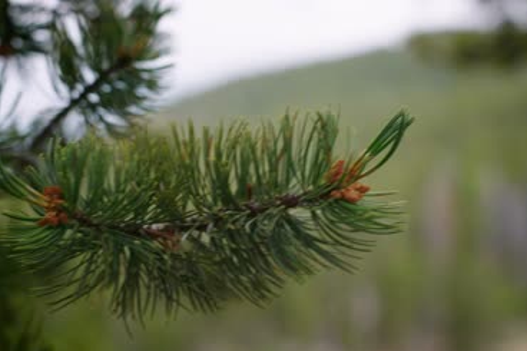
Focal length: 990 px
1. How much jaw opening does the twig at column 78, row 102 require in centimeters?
about 0.6 centimetres
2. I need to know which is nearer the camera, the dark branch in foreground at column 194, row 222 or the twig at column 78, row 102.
the dark branch in foreground
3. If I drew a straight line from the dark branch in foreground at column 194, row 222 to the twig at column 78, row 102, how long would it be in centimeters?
about 21.4 centimetres
